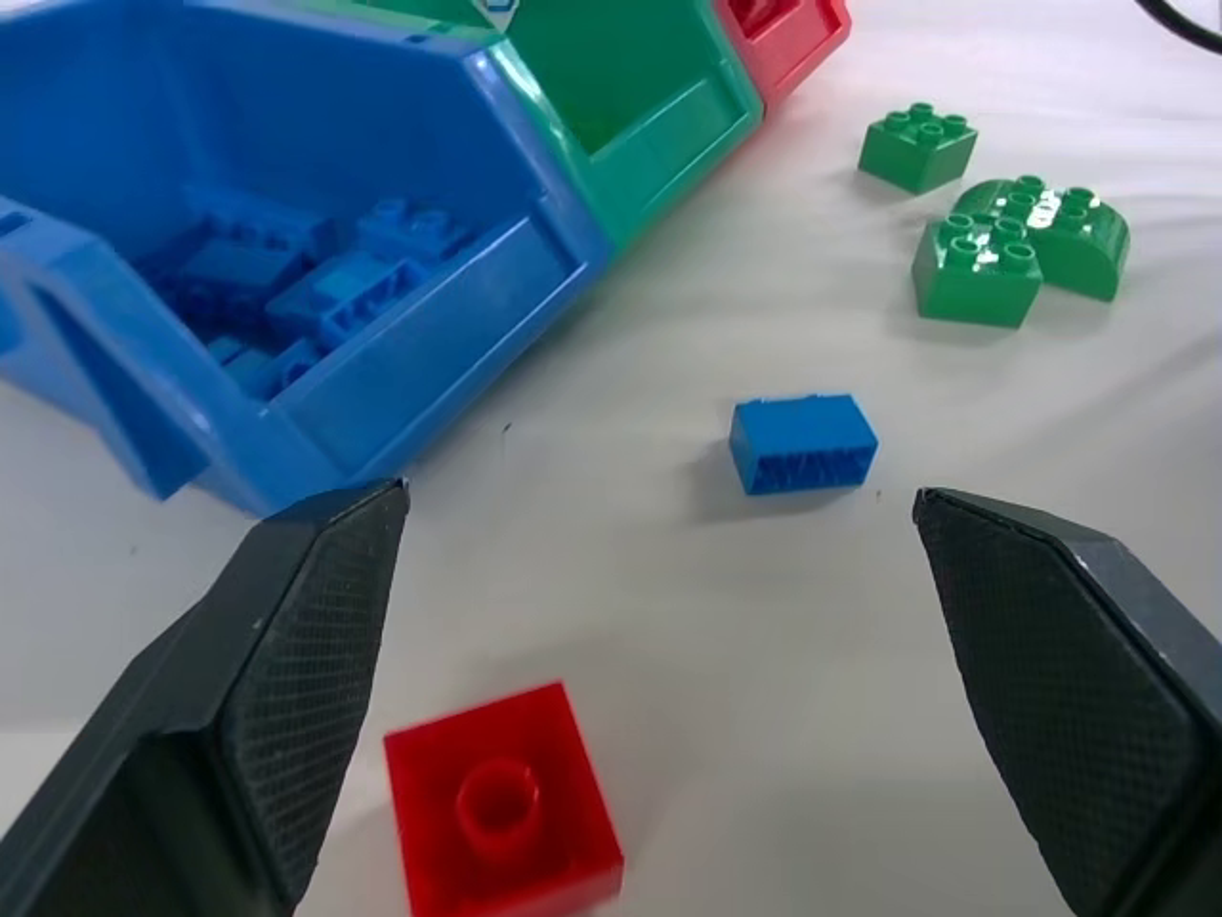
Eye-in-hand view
Suppose the small blue block near (795, 444) is pushed on its left side, camera view. Does it slide toward the red block near (506, 835)?

no

In image coordinates where y increases downward, which object has the bigger y value: the small blue block near (795, 444) or the red block near (506, 835)?

the red block

Suppose I flip the picture like a mirror. Where does the red block near (506, 835) land relative to the green block near (974, 268): right or left?

right

Using top-left origin pixel coordinates, which of the red block near (506, 835) or the green block near (974, 268) has the maximum vertical coordinate?

the red block

Turn the image a quarter turn counterclockwise. Which of the green block near (974, 268) or the small blue block near (795, 444) would then be further right?

the small blue block

Stitching this image onto the right end of a panorama, would the small blue block near (795, 444) sit nearer the stitch line than the far edge?

no

